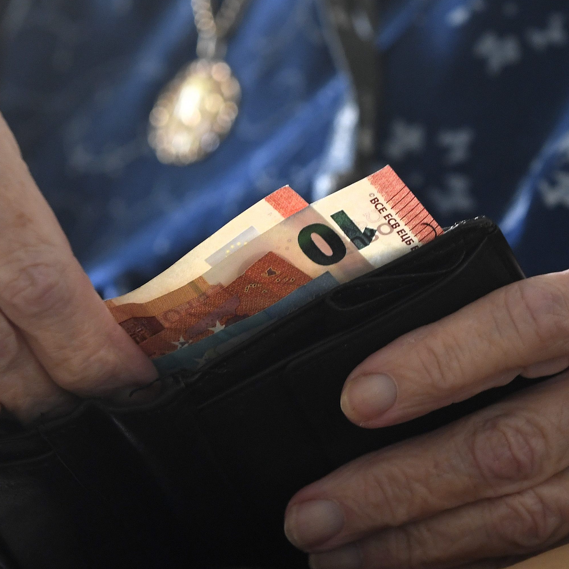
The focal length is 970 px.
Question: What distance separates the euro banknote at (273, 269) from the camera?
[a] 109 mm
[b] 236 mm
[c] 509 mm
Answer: b

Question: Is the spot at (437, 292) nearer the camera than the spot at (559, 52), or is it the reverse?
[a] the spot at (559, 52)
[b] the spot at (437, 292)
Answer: b

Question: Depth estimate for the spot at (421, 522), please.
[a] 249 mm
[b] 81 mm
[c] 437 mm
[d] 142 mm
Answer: a

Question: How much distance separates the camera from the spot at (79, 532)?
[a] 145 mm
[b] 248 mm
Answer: b

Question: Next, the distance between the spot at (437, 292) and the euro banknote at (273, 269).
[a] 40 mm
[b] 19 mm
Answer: a

